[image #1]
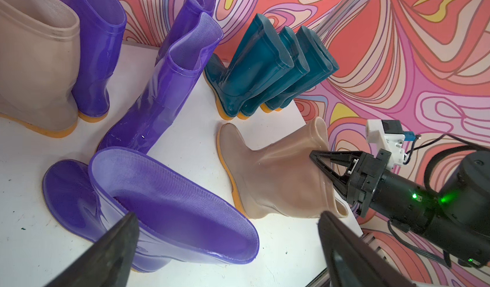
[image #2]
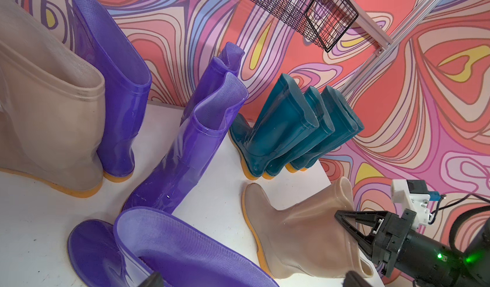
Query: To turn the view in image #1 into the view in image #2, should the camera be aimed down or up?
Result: up
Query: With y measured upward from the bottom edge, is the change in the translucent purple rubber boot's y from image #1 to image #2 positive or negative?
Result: negative
